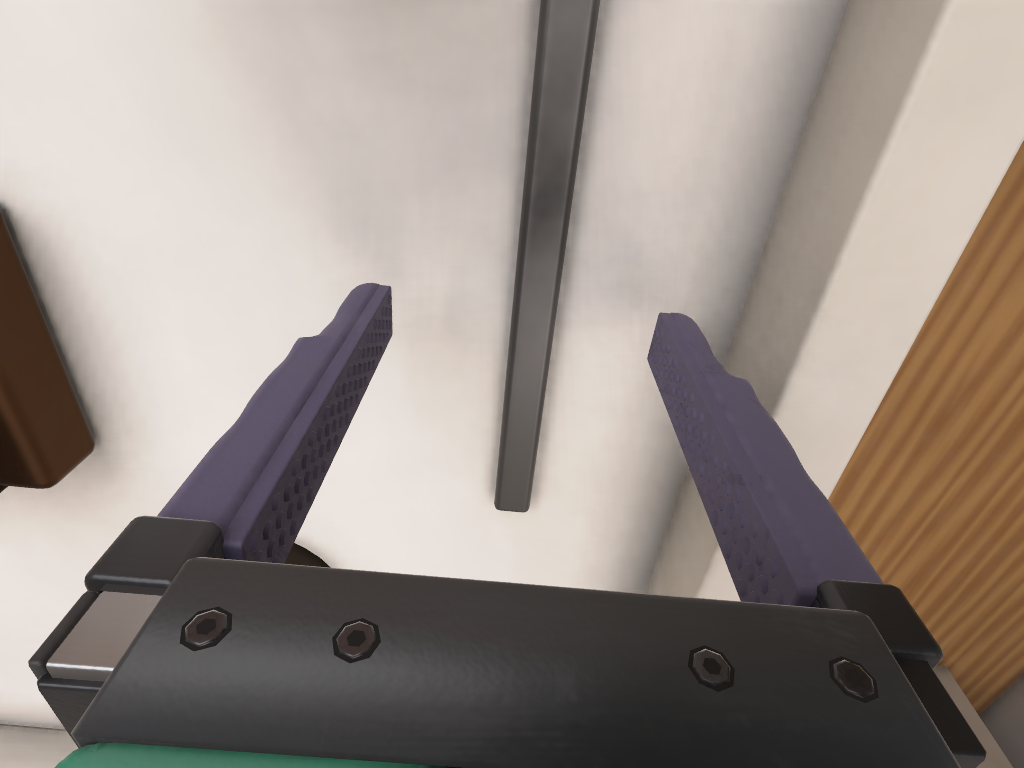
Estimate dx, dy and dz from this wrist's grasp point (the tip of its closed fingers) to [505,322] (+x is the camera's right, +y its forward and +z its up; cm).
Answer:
(-0.6, 3.1, 0.4)

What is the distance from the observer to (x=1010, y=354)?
39.45 inches

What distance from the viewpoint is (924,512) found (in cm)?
121.6

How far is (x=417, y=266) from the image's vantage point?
7.41 inches

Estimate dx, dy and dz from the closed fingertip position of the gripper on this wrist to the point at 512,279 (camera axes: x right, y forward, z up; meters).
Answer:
(-0.003, 0.022, 0.018)

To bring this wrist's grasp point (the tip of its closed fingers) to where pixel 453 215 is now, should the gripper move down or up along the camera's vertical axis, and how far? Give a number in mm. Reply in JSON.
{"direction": "up", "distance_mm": 37}

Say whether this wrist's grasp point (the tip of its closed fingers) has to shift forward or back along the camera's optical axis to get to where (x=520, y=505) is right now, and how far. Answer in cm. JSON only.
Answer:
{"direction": "forward", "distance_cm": 6.8}

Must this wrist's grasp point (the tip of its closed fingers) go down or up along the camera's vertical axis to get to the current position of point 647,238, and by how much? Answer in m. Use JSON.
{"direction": "up", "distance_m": 0.030}

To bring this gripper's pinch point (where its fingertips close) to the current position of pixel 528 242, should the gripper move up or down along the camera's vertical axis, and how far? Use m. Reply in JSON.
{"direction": "up", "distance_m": 0.027}

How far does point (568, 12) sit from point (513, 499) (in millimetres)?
175

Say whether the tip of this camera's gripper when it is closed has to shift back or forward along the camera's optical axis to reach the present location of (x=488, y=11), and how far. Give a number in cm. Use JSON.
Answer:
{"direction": "back", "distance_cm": 1.9}

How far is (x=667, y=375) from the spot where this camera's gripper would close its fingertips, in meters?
0.047

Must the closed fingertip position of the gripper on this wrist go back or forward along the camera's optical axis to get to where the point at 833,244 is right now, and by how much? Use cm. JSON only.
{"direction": "back", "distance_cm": 2.9}

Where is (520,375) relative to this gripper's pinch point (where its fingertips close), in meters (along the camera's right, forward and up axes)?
(0.000, 0.033, -0.016)

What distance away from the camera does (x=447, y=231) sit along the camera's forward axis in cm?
18.1

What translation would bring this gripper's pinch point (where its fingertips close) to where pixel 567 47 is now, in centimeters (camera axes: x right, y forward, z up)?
(1.1, -2.2, 7.2)

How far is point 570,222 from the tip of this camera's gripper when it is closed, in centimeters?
4.0

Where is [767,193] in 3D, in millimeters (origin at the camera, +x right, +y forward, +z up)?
(81, 170, 60)
